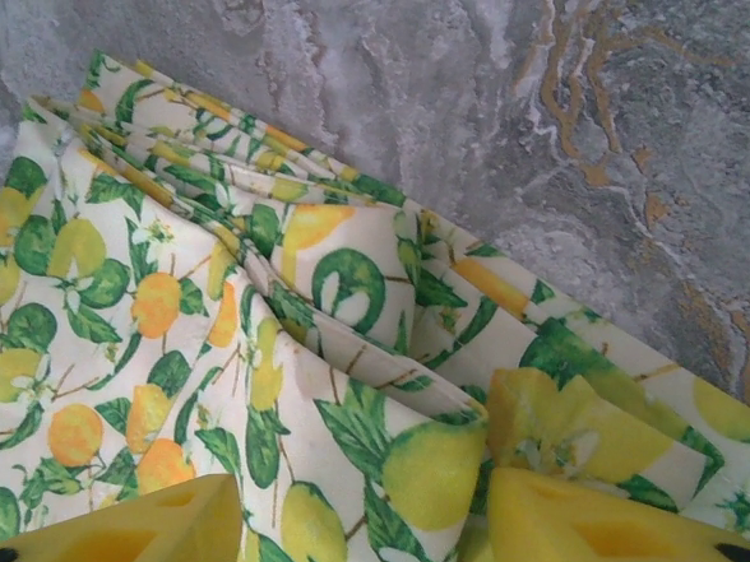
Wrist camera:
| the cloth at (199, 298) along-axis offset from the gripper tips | 7 centimetres. |
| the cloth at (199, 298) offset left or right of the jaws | Left: 5 centimetres. |
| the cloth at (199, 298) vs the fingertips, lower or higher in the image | Higher. |
